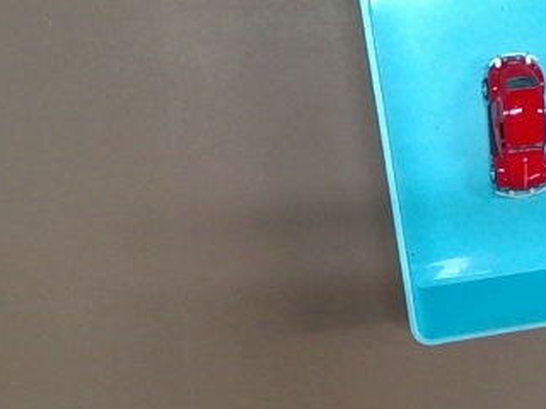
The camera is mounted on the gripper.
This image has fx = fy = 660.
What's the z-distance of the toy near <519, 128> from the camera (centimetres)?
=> 49.9
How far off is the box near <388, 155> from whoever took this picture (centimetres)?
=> 46.2
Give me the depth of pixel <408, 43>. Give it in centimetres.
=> 53.4
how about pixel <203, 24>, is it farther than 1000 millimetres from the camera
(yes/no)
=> No
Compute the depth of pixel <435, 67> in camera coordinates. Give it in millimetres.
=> 535
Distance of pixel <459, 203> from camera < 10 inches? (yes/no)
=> No
